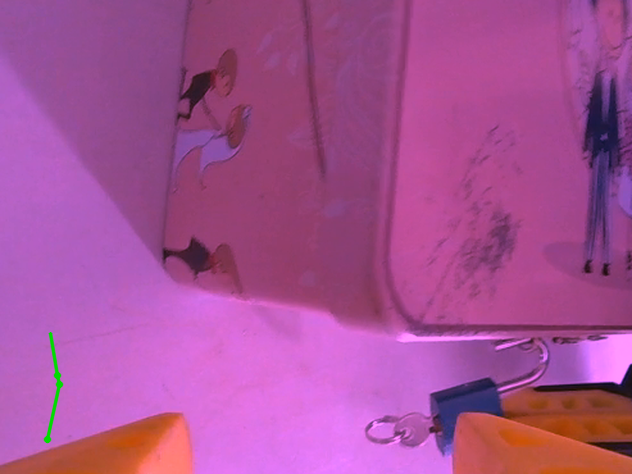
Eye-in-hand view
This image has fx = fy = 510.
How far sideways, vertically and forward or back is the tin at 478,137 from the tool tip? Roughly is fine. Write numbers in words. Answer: three centimetres to the right, five centimetres up, four centimetres forward
